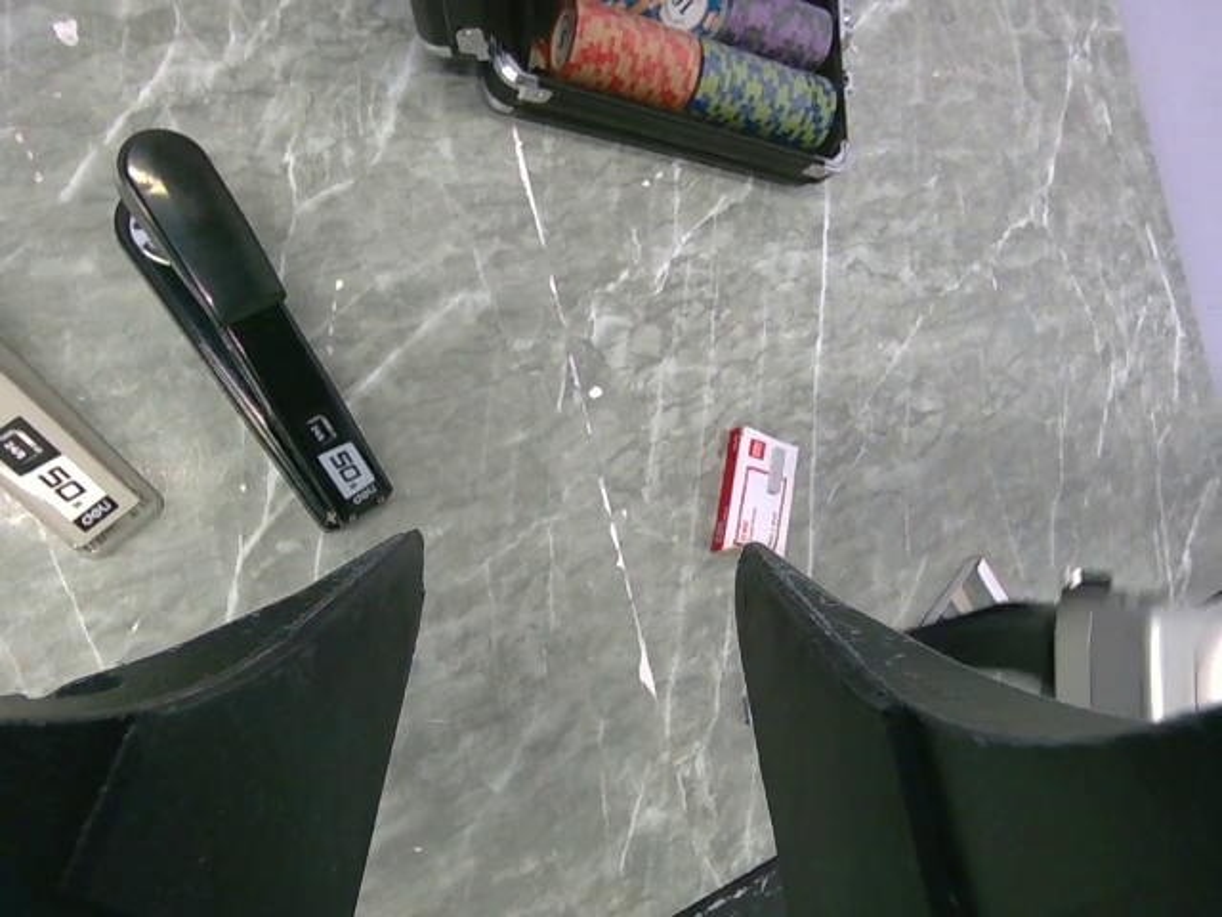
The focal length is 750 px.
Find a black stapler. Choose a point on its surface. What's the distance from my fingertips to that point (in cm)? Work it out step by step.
Where the fingertips would meet: at (578, 552), depth ≈ 14.9 cm
Black stapler: at (251, 325), depth ≈ 25.5 cm
Ahead = object depth - fingertip depth = 25.5 - 14.9 = 10.6 cm
Right of the fingertips ≈ -11.7 cm
Down from the fingertips ≈ -6.5 cm
Total distance = sqrt(ahead^2 + right^2 + down^2) = sqrt(10.6^2 + (-11.7)^2 + (-6.5)^2) = 17.1 cm
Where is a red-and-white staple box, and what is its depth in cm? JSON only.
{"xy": [758, 490], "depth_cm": 39.4}
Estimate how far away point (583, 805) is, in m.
0.34
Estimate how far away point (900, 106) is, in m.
0.50
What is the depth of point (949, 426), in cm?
48.2
